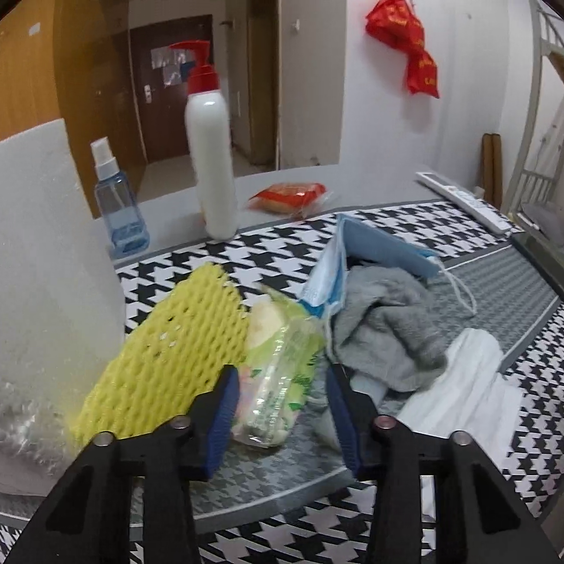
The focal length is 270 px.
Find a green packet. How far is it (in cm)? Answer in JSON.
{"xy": [275, 375], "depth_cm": 12.8}
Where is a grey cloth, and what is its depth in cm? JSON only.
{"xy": [386, 336], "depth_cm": 15.5}
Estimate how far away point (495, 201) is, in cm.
158.3
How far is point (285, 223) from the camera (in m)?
0.281
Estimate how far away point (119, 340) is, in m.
0.164
